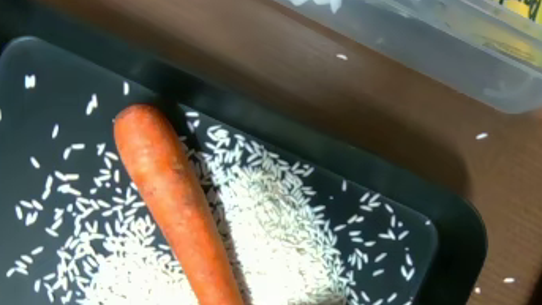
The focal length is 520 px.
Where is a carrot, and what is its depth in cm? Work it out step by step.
Position in the image: (158, 169)
Edge pixels: (170, 243), (213, 221)
Apparent size = √((213 − 170)² + (243 − 221)²) = 48 px
Physical size ≈ 2.3 cm
Distance from the camera = focal length × physical size ÷ apparent size = 520 × 2.3 ÷ 48 = 24.9 cm
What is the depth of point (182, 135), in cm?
26.6
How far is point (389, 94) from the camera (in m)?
0.280
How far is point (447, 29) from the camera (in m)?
0.212
